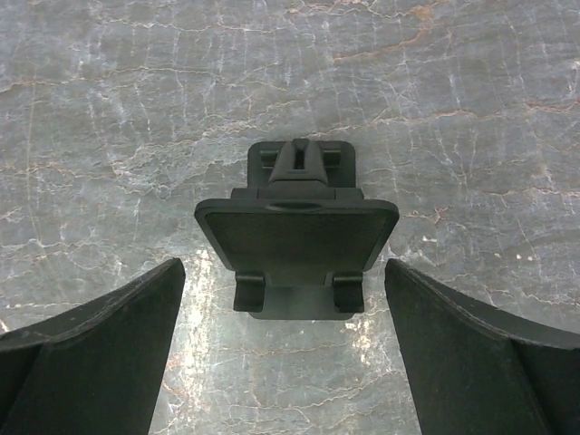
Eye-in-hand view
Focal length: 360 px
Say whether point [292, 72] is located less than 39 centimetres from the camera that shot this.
yes

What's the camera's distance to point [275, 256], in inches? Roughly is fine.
Maybe 6 inches.

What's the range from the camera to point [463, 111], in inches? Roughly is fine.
Roughly 9 inches from the viewpoint.

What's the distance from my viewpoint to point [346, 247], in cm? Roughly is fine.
14 centimetres or so.

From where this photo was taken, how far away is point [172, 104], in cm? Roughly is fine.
About 24 centimetres.

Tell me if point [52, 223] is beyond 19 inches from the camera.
no

